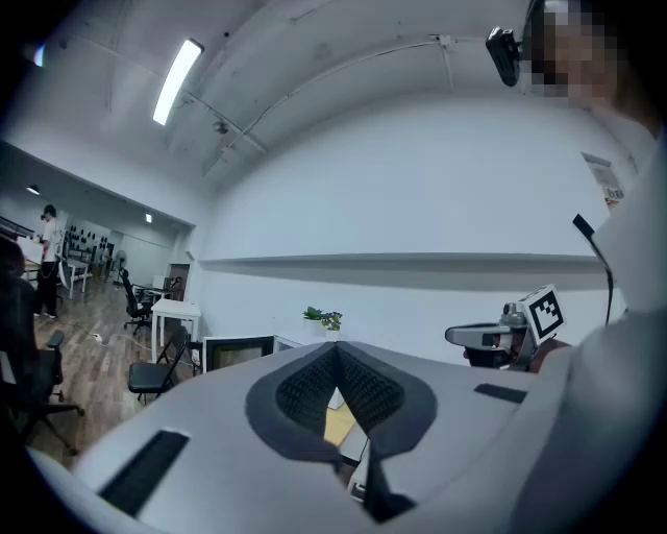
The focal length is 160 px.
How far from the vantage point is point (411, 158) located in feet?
2.71

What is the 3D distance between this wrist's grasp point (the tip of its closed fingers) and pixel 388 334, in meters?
0.85

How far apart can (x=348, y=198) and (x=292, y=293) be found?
836 millimetres

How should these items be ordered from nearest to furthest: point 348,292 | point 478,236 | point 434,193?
1. point 478,236
2. point 434,193
3. point 348,292

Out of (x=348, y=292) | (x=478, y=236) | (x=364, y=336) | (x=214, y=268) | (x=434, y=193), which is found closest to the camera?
(x=478, y=236)

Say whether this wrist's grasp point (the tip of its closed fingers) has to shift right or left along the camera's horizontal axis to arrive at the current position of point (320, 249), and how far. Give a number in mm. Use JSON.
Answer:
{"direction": "left", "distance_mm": 95}

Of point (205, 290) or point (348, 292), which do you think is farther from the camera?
point (205, 290)

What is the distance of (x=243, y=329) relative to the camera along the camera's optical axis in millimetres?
1474

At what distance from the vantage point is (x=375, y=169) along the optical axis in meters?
0.93

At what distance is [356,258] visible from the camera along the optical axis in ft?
3.14

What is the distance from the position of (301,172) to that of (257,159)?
1.32m

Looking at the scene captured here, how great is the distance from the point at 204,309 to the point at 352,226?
270.1 cm

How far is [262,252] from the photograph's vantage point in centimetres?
129.5

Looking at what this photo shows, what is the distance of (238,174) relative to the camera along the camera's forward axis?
2237 millimetres

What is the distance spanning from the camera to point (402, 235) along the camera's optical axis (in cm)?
76.2

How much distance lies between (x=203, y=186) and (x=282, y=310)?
307.7 cm

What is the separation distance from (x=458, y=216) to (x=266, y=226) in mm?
1433

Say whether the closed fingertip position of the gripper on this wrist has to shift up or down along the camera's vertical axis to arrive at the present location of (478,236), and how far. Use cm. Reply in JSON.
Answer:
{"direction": "up", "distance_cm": 19.5}

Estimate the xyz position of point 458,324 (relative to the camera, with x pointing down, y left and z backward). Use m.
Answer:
(0.305, -0.645, -0.667)

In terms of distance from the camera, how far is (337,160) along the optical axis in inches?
44.16

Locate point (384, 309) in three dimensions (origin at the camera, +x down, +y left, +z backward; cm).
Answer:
(25.1, -29.2, -88.1)

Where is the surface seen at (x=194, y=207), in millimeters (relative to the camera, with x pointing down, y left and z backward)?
(-1108, 2602, -2255)

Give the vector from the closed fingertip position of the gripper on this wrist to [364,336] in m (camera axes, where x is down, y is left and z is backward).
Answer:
(0.371, -0.174, -0.787)

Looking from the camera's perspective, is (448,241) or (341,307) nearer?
(448,241)

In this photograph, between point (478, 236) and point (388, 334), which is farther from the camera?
point (388, 334)

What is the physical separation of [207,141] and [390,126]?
106.37 inches

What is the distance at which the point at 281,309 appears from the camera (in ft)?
4.12
